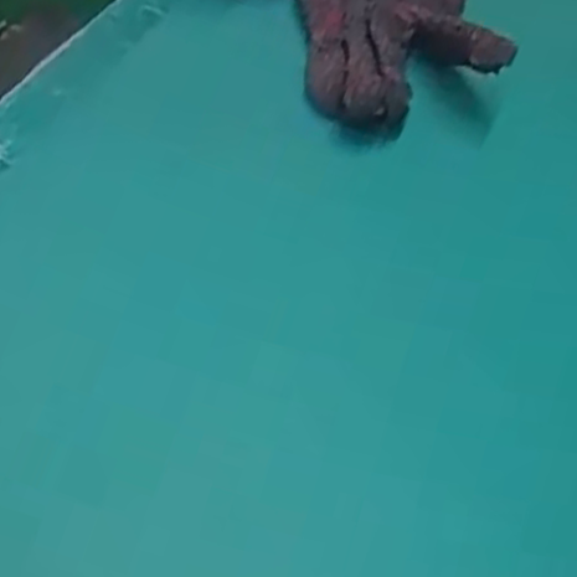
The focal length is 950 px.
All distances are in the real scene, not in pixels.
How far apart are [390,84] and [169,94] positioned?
102mm

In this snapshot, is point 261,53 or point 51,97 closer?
point 51,97

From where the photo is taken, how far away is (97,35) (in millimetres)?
457

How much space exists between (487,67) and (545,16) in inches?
16.26

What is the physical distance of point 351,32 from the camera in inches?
18.03

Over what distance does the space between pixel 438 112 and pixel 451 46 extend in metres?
0.039

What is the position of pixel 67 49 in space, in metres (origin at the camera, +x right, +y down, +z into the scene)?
(-0.105, -0.115, 0.444)

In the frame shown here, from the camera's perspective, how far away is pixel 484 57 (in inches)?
18.02

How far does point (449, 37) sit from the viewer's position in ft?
1.532

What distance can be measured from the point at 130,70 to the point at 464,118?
0.523ft

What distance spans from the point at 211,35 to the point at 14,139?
123 millimetres

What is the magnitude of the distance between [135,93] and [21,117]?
0.057 metres

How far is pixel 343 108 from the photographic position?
0.436m

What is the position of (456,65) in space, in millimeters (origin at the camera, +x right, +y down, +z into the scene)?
(81, -109, 468)

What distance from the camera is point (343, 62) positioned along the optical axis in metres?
0.444

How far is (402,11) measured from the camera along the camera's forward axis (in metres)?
0.468

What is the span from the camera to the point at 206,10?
483 millimetres

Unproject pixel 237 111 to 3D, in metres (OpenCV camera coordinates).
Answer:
(-0.024, -0.083, 0.439)

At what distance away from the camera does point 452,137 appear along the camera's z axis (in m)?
0.443
